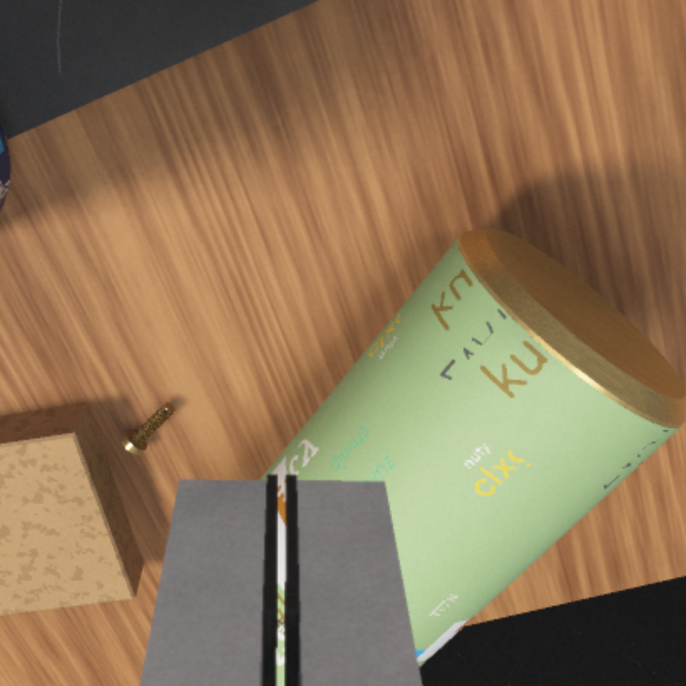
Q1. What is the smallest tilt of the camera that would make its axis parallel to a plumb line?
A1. Approx. 27 degrees

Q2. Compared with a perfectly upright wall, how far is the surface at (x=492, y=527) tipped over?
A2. Approx. 85 degrees

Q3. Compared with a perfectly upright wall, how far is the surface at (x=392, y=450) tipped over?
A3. Approx. 46 degrees

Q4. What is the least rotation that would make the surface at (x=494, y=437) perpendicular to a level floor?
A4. Approx. 69 degrees

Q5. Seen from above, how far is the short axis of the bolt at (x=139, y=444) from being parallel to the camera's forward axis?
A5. Approx. 46 degrees

